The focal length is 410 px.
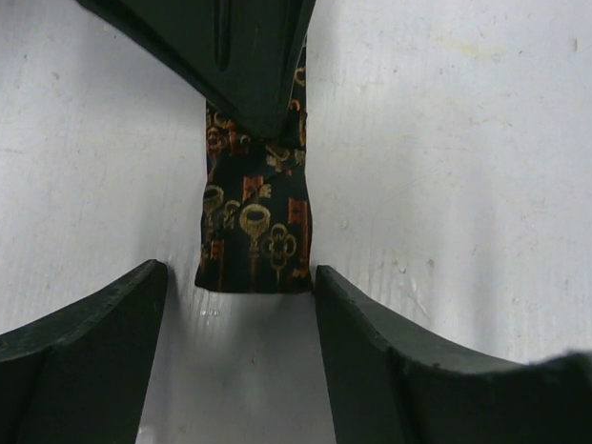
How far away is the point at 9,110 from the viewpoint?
0.154 m

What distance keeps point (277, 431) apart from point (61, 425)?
0.091 m

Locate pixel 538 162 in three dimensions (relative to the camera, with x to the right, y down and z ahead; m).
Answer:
(0.094, -0.023, 0.172)

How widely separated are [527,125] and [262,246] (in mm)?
120

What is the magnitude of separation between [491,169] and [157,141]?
13.1 cm

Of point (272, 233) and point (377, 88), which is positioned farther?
point (377, 88)

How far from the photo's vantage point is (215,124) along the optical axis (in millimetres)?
148

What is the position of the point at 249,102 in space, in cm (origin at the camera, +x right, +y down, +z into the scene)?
(-1.5, -3.8, 13.0)

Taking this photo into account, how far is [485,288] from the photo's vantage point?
0.160 m

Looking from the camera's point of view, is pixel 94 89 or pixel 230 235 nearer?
pixel 230 235

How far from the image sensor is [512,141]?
0.172m

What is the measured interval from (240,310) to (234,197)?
4.2 cm

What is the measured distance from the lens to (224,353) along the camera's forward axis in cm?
14.6

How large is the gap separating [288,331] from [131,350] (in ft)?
0.198

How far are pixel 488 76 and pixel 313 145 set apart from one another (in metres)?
0.079

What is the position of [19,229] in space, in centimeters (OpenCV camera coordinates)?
(-10.5, 0.3, 14.6)

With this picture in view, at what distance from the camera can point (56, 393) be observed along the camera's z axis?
0.065 m

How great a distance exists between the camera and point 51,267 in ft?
0.475

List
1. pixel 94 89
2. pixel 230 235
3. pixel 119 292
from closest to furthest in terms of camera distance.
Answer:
1. pixel 119 292
2. pixel 230 235
3. pixel 94 89

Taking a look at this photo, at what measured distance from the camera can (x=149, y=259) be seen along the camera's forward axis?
14.9cm

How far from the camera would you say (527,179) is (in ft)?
0.558

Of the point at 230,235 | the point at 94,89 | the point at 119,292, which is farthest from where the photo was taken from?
the point at 94,89

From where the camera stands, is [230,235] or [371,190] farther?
[371,190]
